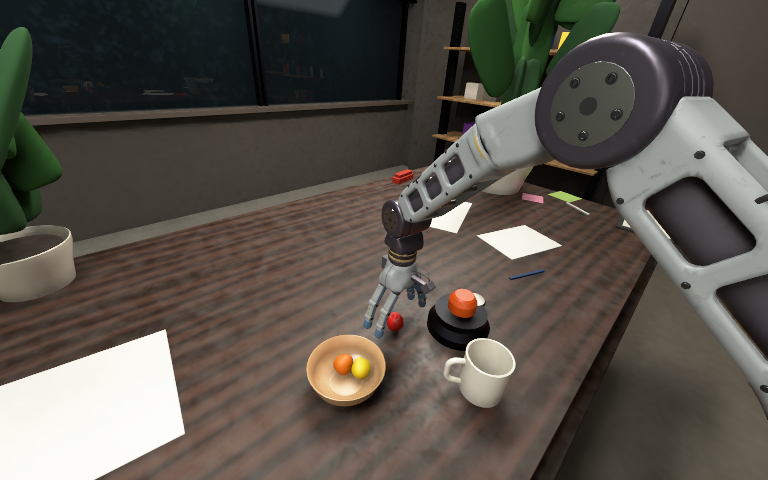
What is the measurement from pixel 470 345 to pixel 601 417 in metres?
1.255

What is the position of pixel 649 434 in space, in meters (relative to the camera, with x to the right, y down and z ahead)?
(1.131, 0.828, 1.339)

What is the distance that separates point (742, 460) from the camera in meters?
1.268

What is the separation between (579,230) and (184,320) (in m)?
1.421

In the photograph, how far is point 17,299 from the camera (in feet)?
2.502

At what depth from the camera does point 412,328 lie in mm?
769

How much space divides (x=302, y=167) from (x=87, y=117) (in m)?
1.743

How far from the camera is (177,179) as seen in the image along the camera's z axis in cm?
266.1

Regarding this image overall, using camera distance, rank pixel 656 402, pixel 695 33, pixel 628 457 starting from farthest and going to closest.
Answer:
pixel 695 33
pixel 656 402
pixel 628 457

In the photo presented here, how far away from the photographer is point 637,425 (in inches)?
53.94

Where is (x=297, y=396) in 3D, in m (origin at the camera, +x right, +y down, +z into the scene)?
(-0.165, 0.298, 0.598)

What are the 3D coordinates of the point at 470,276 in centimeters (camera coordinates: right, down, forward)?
(26.8, 11.3, 97.3)

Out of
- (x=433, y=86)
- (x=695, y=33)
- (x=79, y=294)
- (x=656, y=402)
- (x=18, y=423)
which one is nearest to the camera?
(x=18, y=423)

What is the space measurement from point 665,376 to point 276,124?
341.6cm

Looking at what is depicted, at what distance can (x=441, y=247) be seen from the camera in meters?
1.117

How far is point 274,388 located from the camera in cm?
61.0

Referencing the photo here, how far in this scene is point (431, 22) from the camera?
3.532 meters

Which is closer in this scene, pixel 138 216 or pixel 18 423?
pixel 18 423

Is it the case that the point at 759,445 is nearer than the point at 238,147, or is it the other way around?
the point at 759,445

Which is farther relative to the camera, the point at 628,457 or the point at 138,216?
the point at 138,216

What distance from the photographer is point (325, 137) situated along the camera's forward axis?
351.6 centimetres

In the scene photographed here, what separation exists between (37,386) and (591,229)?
1.714 metres

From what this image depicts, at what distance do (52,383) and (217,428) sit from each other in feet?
1.127
